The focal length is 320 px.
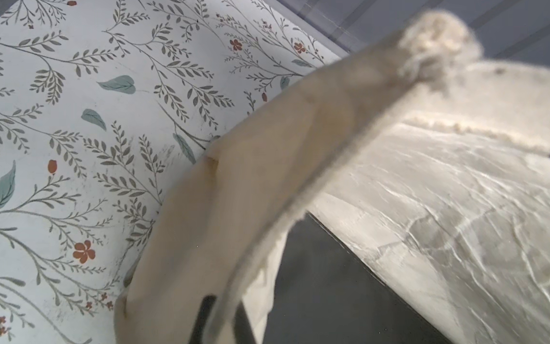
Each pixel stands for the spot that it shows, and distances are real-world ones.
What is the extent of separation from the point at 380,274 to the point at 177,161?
8.16 inches

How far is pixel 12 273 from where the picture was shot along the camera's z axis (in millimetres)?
194

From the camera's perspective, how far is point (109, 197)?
9.40 inches

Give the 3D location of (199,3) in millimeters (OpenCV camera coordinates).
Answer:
(-87, -182, 345)

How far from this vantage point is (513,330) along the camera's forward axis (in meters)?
0.28

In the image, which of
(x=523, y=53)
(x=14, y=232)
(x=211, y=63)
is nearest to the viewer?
(x=14, y=232)

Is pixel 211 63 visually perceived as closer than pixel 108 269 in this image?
No

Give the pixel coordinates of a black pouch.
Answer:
(358, 315)

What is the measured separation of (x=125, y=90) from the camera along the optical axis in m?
0.27

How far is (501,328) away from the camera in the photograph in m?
0.29

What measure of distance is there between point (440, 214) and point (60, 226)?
0.26m

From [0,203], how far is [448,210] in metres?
0.30

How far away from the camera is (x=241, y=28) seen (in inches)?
14.45

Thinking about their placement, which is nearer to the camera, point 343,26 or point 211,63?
point 211,63

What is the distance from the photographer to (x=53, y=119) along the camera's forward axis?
9.03 inches

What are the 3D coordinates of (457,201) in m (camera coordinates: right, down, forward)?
(0.110, 0.015, 0.227)

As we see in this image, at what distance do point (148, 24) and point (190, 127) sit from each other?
113mm

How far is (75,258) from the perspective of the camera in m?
0.22
